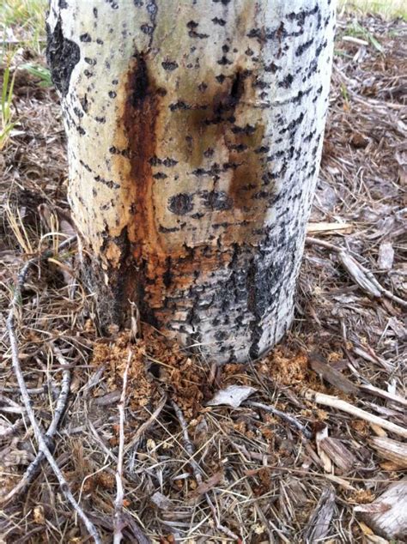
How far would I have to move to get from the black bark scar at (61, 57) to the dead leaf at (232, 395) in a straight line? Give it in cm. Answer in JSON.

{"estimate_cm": 31.2}

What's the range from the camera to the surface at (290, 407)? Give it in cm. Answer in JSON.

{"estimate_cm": 69.9}

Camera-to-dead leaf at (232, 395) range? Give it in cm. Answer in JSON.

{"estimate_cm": 68.7}

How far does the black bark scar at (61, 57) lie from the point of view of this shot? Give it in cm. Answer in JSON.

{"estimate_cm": 58.6}

